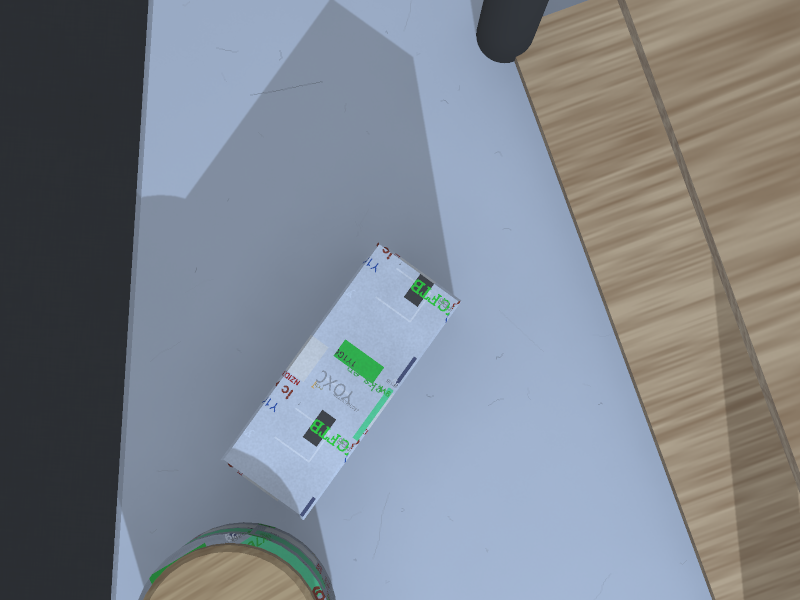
Question: Camera distance of the box seen at <341, 380> (m)? Reply in plain English.
Answer: I'd estimate 0.778 m.

Question: Depth-wise, the point at <463, 274> or the point at <63, 162>: which comes first? Reply in plain English.
Answer: The point at <463, 274>, by the look of it.

Question: What's the depth to the point at <549, 134> (m)? Reply in plain English.
Answer: Maybe 0.838 m.

Question: Please compute the straight-line distance between the box seen at <341, 380> and the point at <694, 282>. Report lengths in m. Reply in plain English.
Answer: Approximately 0.138 m.

